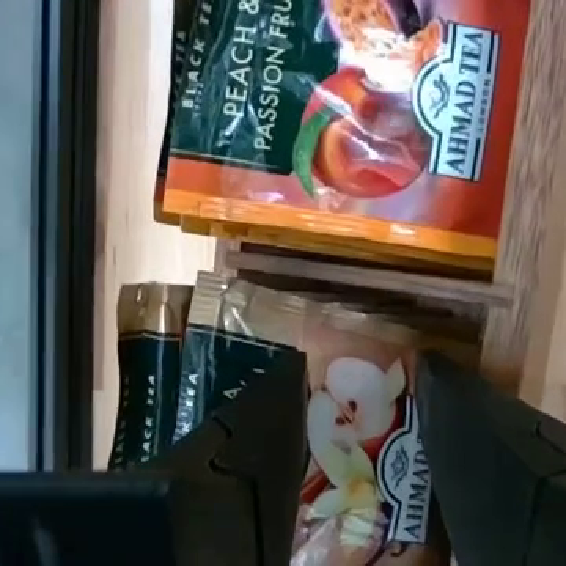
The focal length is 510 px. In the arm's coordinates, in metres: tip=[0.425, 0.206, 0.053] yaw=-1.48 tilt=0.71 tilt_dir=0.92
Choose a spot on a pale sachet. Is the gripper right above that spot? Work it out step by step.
Pale sachet: at (360, 411)
Where the gripper would land: (364, 376)
Gap right in the image ~ 0.003 m
Gap up in the image ~ -0.005 m
Image right, in the arm's axes = (cos(yaw), sin(yaw)) = (cos(-1.48), sin(-1.48)) = (0.091, -0.996)
Image up, in the arm's axes = (-sin(yaw), cos(yaw)) = (0.996, 0.091)
Move = gap right * image right + gap up * image up = 0.003 * (0.091, -0.996) + (-0.005) * (0.996, 0.091) = (-0.005, -0.003) m
New position = tip + move = (0.425, 0.206) + (-0.005, -0.003) = (0.420, 0.203) m
Distance to move = sqrt((-0.005)**2 + (-0.003)**2) = 0.006 m
Lined up (within 0.02 m)? 0.006 < 0.02, so yes
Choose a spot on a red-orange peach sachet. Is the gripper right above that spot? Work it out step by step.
Red-orange peach sachet: at (346, 109)
Where the gripper would land: (364, 376)
Gap right in the image ~ 0.004 m
Gap up in the image ~ 0.054 m
Image right, in the arm's axes = (cos(yaw), sin(yaw)) = (cos(-1.48), sin(-1.48)) = (0.091, -0.996)
Image up, in the arm's axes = (-sin(yaw), cos(yaw)) = (0.996, 0.091)
Move = gap right * image right + gap up * image up = 0.004 * (0.091, -0.996) + 0.054 * (0.996, 0.091) = (0.054, 0.001) m
New position = tip + move = (0.425, 0.206) + (0.054, 0.001) = (0.479, 0.207) m
Distance to move = sqrt(0.054**2 + 0.001**2) = 0.054 m
Lined up (within 0.02 m)? 0.054 >= 0.02, so no
